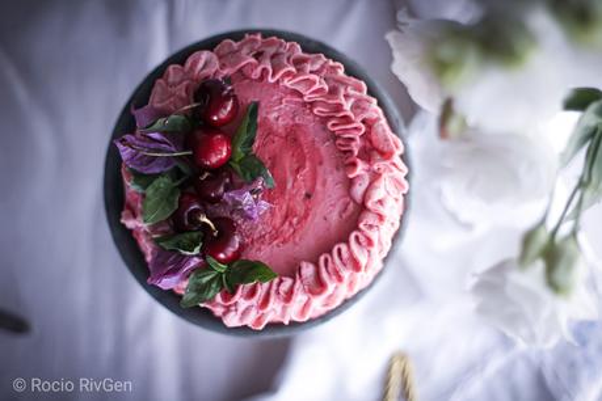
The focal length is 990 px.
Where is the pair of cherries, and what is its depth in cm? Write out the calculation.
Pixel: (214, 119)
Edge pixels: (209, 168), (218, 80)
Size in pixels = √((218 − 209)² + (168 − 80)²) = 88 px
Actual size ≈ 4.8 cm
Distance = focal length × actual size ÷ size in pixels = 990 × 4.8 ÷ 88 = 54.0 cm
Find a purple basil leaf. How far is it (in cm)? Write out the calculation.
Pixel: (143, 160)
Edge pixels: (114, 143), (175, 163)
Size in pixels = √((175 − 114)² + (163 − 143)²) = 64 px
Actual size ≈ 3.4 cm
Distance = focal length × actual size ÷ size in pixels = 990 × 3.4 ÷ 64 = 52.6 cm
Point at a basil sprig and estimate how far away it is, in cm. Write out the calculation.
Pixel: (223, 279)
Edge pixels: (184, 292), (268, 266)
Size in pixels = √((268 − 184)² + (292 − 266)²) = 88 px
Actual size ≈ 4.7 cm
Distance = focal length × actual size ÷ size in pixels = 990 × 4.7 ÷ 88 = 52.9 cm
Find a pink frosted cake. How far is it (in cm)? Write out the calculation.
Pixel: (262, 182)
Edge pixels: (189, 57), (336, 305)
Size in pixels = √((336 − 189)² + (305 − 57)²) = 288 px
Actual size ≈ 16.2 cm
Distance = focal length × actual size ÷ size in pixels = 990 × 16.2 ÷ 288 = 55.7 cm
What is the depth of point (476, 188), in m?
0.421
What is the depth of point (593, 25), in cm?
36.2
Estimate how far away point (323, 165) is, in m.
0.560
